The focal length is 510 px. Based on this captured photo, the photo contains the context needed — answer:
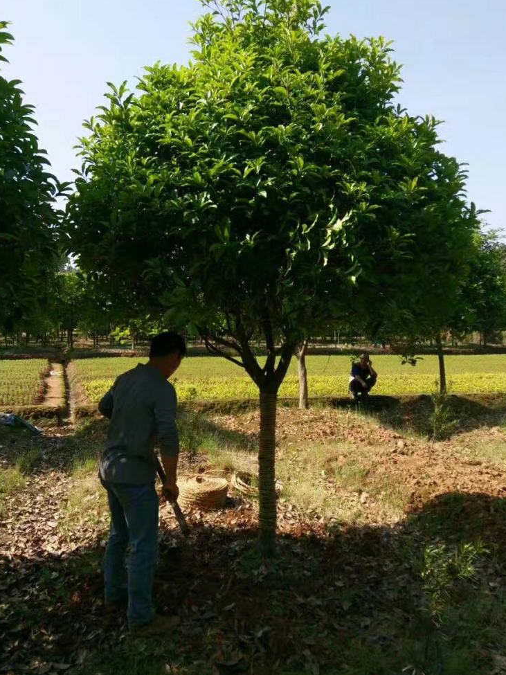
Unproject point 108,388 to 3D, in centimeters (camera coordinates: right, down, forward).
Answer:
(-551, 192, 1933)

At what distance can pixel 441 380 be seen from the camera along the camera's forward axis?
1540cm

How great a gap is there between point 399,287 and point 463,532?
3.31 meters

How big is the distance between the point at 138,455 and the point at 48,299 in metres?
1.34

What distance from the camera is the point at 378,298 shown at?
13.1 ft

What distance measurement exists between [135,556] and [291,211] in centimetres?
277

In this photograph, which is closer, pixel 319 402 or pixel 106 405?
pixel 106 405

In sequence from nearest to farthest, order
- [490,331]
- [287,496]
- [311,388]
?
1. [287,496]
2. [311,388]
3. [490,331]

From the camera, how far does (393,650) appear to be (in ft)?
11.7

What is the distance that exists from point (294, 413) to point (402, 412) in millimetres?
3698

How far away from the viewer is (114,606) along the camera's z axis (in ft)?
13.2

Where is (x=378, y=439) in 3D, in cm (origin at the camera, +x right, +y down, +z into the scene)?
(251, 203, 1018)

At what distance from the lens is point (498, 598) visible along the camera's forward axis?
4377 mm

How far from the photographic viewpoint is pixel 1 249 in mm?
3317

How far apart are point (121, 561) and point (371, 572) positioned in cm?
231

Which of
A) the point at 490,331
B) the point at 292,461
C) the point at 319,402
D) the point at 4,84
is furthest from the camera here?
the point at 490,331

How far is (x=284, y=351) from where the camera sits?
4.76m

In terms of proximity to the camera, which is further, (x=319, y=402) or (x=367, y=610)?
(x=319, y=402)

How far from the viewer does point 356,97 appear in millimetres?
4398

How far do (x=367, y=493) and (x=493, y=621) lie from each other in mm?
3259

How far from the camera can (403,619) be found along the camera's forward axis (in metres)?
4.01

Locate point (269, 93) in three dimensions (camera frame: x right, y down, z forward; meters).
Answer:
(0.14, -1.98, 4.13)

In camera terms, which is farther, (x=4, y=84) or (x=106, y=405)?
(x=106, y=405)
